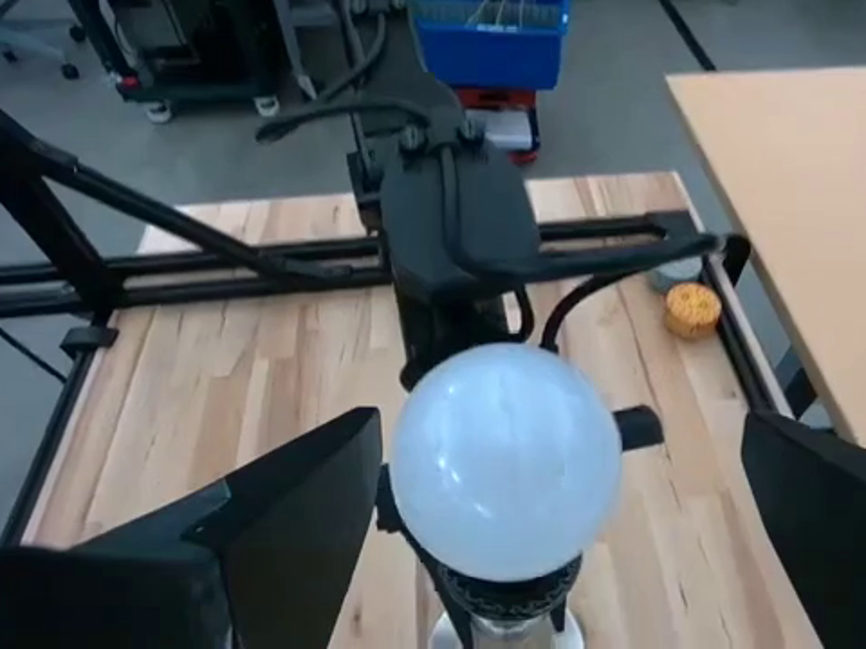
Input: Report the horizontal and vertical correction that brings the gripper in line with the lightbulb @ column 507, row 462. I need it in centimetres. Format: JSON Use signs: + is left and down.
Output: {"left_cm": 1.1, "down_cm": 3.6}
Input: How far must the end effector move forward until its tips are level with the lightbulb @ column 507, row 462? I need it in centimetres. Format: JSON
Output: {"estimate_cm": 4.3}
